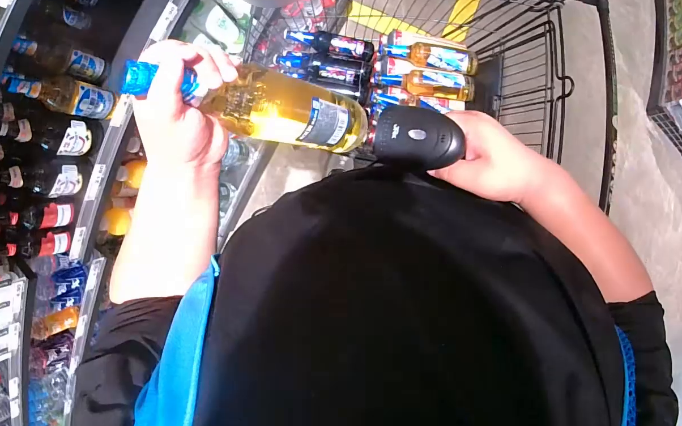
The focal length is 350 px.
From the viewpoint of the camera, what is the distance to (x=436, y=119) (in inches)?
12.55

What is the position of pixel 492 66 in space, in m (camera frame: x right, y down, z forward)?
(0.405, -0.375, 0.787)

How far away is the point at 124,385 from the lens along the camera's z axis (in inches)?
7.36

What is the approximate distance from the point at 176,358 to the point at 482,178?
12.03 inches

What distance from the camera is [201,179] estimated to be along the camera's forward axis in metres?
0.304

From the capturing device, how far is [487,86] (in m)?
0.808

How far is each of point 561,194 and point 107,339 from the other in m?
0.453

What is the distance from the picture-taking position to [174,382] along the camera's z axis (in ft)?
0.616

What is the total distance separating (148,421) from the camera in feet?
0.537

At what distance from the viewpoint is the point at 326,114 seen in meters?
0.354

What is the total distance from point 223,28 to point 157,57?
2.425ft

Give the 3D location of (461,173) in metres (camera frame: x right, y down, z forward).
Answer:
(0.121, -0.040, 0.331)

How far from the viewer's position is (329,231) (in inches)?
11.55

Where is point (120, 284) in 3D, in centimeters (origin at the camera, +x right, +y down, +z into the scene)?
(-24.0, 7.9, 32.1)

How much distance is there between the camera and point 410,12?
5.469 feet
